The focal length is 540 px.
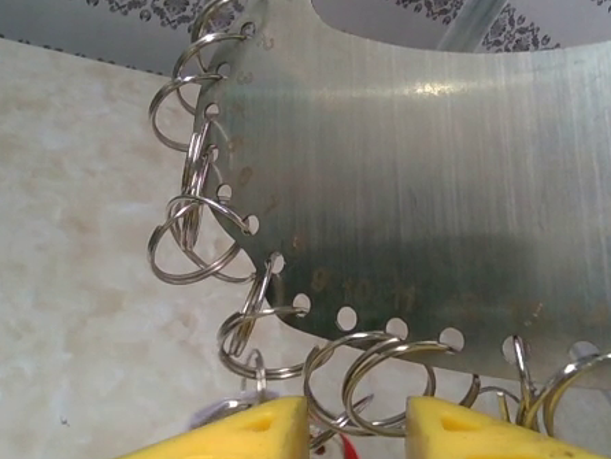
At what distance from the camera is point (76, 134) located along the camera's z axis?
0.520m

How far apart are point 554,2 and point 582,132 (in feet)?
2.445

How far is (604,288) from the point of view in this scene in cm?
8.2

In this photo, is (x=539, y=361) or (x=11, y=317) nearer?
(x=539, y=361)

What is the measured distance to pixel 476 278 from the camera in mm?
93

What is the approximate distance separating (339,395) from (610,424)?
0.321 meters

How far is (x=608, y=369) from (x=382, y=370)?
39.2cm

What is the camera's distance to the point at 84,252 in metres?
0.424

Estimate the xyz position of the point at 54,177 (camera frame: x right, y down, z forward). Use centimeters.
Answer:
(-20.9, -4.4, 46.9)

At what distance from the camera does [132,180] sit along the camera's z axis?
1.667ft

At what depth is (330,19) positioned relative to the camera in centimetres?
75.2

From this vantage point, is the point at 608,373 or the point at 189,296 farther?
the point at 189,296

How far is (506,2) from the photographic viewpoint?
77.1 centimetres

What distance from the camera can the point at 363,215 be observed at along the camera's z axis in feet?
0.338

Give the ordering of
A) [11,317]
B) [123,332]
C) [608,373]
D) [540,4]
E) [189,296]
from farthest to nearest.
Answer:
[540,4]
[189,296]
[123,332]
[11,317]
[608,373]

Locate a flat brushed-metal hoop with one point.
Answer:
(493,173)

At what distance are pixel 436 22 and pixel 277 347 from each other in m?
0.597

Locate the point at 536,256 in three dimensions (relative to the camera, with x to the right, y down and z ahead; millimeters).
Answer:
(39, 5, 88)
